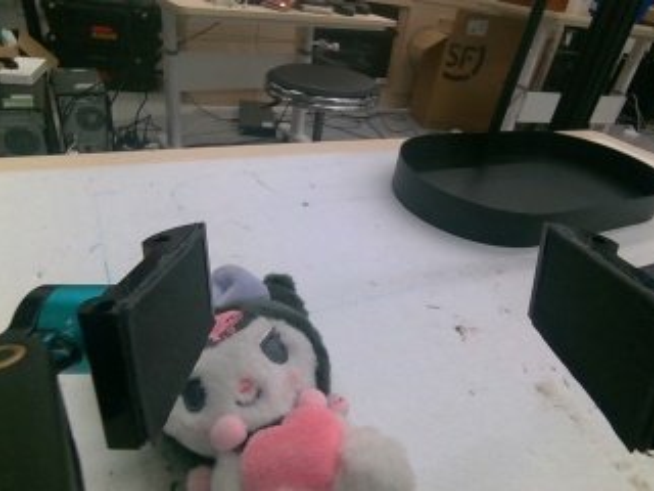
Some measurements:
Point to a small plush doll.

(x=258, y=408)

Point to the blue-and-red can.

not visible

